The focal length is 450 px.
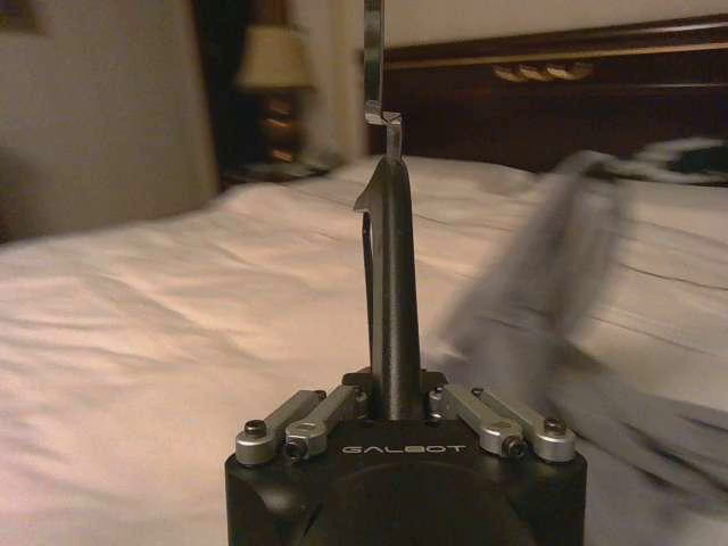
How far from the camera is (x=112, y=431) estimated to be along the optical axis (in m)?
0.584

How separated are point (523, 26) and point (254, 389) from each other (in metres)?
1.869

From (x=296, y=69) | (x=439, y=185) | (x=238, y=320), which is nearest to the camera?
(x=238, y=320)

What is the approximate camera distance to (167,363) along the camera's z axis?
0.732m

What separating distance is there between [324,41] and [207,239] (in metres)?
1.721

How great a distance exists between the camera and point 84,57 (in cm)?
294.9

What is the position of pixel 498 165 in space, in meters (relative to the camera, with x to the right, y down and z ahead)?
(0.603, -0.514, 2.031)

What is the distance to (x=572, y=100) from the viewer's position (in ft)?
5.758

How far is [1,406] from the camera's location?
64.1 centimetres

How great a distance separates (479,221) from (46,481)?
3.526 ft

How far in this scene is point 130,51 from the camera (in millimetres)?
3139

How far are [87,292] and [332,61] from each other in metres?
2.052

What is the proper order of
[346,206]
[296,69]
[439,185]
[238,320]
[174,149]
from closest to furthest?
1. [238,320]
2. [346,206]
3. [439,185]
4. [296,69]
5. [174,149]

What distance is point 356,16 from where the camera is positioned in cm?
234.1

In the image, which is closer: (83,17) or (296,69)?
(296,69)

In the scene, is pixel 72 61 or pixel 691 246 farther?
pixel 72 61

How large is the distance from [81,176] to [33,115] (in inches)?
17.67

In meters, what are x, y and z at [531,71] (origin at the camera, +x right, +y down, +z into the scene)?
(0.676, -0.848, 1.818)

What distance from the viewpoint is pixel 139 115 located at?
129.47 inches

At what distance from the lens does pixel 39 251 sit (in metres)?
1.275

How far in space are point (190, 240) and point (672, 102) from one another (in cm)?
169.2

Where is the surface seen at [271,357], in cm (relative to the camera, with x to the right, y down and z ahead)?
(-15.8, 13.2, 74.5)

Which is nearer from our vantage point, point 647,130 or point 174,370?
point 174,370
